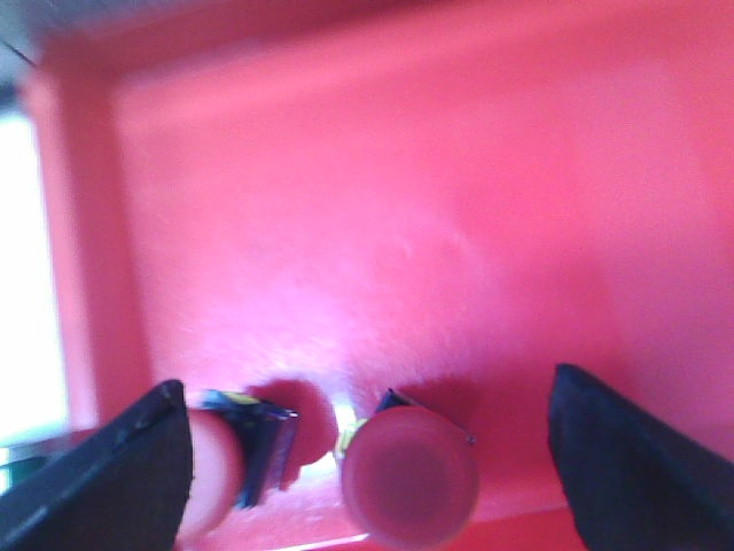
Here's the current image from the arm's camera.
> Could you tell me how far apart the surface at (186,43) and the surface at (645,342) really are in mm? Leave out the unit.
229
> Could you tell me how far apart the surface at (657,215) and the surface at (364,456) really are in mm? Leave out the unit.
161
> Could you tell me how far apart the surface at (189,189) and the surface at (100,445) really are in mm? Leave out the unit.
192
> depth from camera for the surface at (657,215)
I need it in mm. Leave out the unit.
235
> What's the distance to the surface at (645,342) from the camera position in mm? Leave out the unit.
229
> The surface at (364,456) is how far from the camera in mm? Leave out the unit.
159
